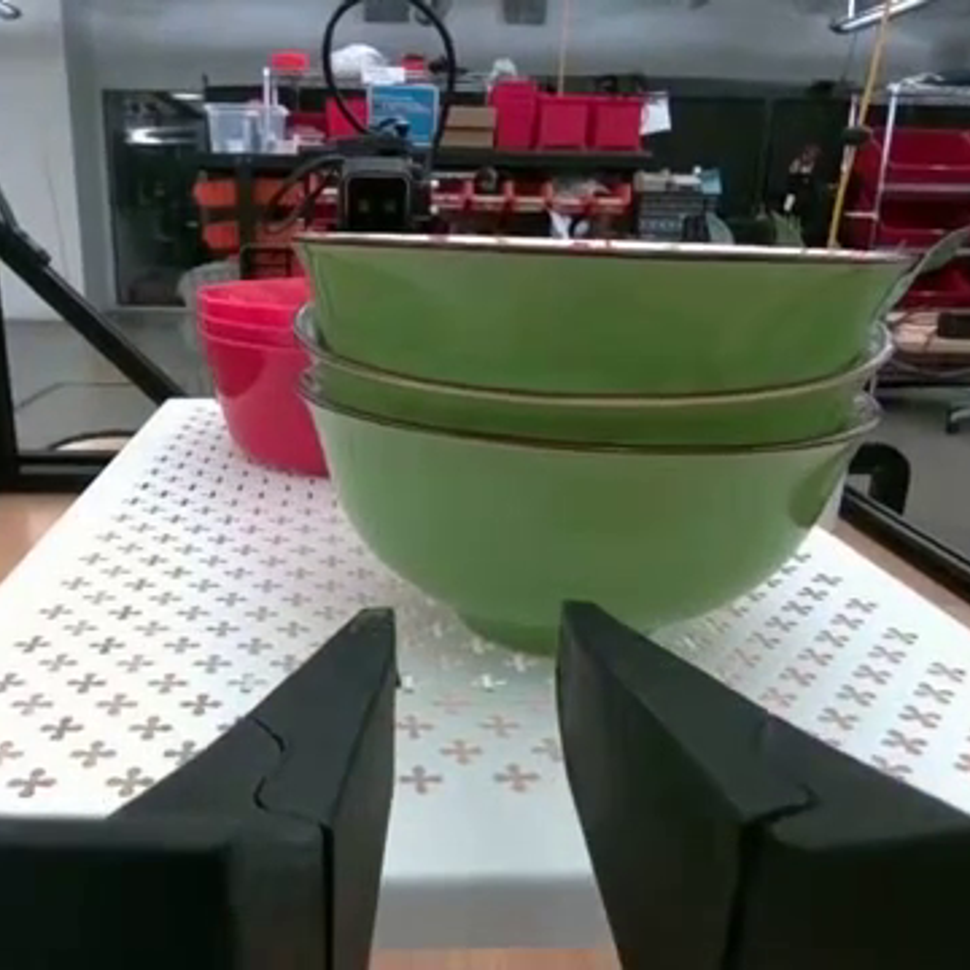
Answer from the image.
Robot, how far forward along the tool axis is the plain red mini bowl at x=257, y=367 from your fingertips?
It's 8.1 inches.
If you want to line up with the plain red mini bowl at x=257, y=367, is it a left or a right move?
The answer is left.
